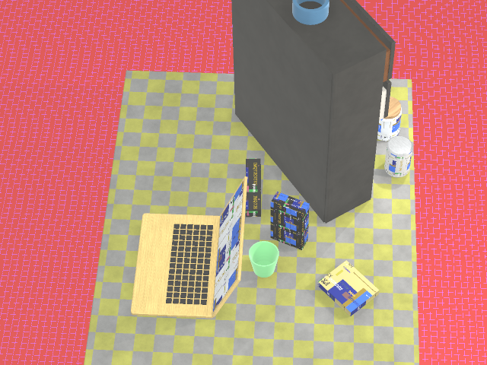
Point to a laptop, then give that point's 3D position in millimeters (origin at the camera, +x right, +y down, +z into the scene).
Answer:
(189, 261), at (-149, 219, 3682)

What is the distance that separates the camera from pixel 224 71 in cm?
530.6

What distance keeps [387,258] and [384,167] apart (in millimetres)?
311

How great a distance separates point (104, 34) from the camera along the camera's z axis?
5.436 meters

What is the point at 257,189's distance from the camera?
12.451ft

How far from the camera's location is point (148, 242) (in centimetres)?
372.1

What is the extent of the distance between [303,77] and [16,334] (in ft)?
5.580

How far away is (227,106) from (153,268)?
0.625 m

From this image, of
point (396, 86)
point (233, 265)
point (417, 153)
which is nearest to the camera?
point (233, 265)

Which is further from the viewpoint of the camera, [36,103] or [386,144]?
[36,103]

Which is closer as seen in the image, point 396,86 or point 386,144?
point 386,144

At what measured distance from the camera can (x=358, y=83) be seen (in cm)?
334.2

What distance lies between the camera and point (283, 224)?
3.655 m

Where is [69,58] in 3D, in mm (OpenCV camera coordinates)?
(-702, -499, 5359)

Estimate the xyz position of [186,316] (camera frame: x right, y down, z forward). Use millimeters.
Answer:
(-153, 363, 3583)

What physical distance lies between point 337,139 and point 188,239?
54.4 cm

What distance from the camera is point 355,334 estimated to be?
3548 mm

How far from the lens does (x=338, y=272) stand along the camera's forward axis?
3.639 meters
